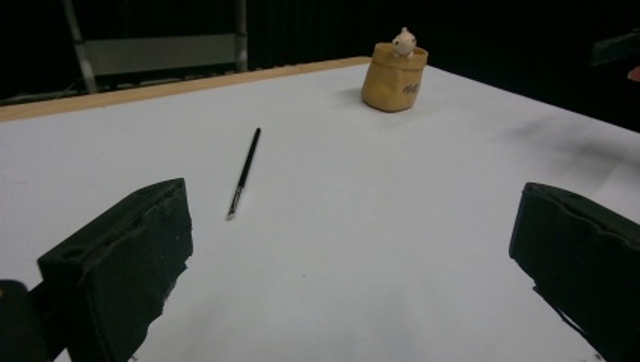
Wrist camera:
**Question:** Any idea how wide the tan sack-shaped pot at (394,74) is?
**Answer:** 7.2 cm.

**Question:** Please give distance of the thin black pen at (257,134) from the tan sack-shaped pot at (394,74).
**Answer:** 20.3 cm.

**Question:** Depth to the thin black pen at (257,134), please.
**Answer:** 34.7 cm.

